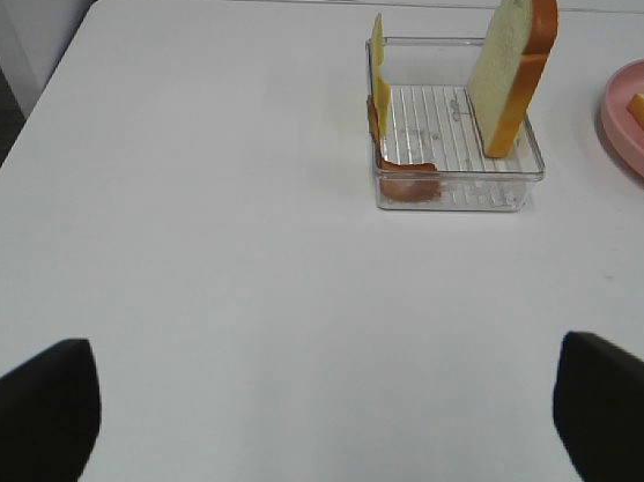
1. Q: how far are the fingertips from the cheese square at (377, 56)?
about 43.5 cm
